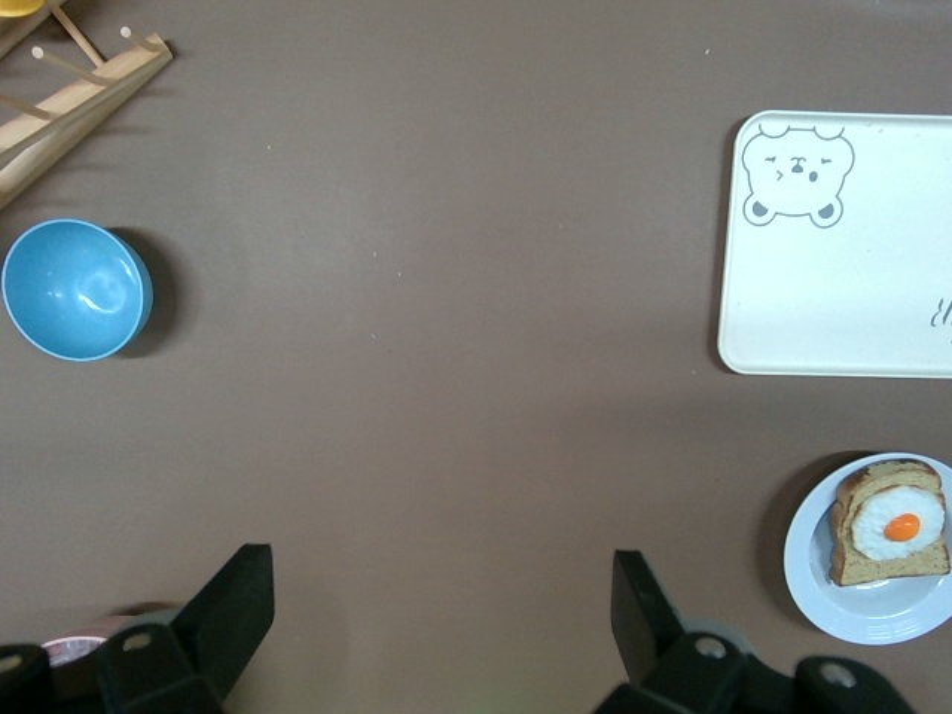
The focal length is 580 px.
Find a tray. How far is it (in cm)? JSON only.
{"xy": [838, 256], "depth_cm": 60.0}
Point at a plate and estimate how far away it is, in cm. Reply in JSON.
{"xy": [890, 610], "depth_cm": 63.5}
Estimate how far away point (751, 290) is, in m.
0.604
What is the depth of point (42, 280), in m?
0.568
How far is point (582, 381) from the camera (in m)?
0.620
